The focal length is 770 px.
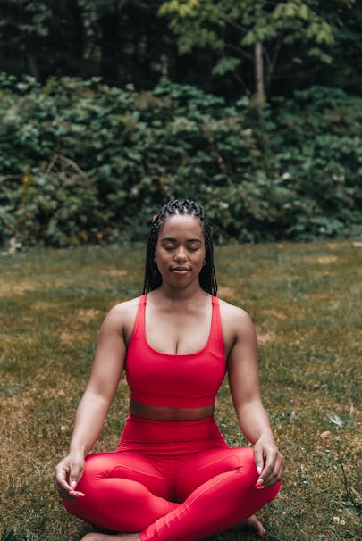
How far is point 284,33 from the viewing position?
478 inches

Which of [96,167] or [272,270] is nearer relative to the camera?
[272,270]

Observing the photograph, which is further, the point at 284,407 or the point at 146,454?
the point at 284,407

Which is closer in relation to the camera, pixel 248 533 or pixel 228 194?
pixel 248 533

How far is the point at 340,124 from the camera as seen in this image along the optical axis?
11.5m

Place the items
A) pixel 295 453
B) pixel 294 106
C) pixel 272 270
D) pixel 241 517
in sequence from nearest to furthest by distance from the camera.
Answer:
pixel 241 517
pixel 295 453
pixel 272 270
pixel 294 106

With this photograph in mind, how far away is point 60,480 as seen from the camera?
220 cm

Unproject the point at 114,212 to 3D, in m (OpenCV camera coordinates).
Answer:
(-0.87, -0.76, 10.08)

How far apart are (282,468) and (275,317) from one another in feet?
10.9

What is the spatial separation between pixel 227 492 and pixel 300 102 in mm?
10691

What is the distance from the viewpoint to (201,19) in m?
10.9

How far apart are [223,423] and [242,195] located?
21.7 feet

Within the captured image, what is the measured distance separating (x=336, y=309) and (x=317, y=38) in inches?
233

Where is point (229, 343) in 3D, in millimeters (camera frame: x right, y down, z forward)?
(161, 243, 2572)

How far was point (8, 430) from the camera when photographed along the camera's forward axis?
11.5ft

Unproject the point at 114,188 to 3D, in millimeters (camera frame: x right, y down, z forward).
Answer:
(-866, -1071, 10064)

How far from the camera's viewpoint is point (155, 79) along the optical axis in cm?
1397

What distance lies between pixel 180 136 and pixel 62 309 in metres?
5.06

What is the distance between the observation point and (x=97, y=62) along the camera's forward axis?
1423cm

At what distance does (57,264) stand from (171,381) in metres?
5.70

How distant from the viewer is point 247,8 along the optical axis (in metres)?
11.1

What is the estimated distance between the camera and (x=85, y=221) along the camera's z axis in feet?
31.9

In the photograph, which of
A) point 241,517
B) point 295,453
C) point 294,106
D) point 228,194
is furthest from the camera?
point 294,106
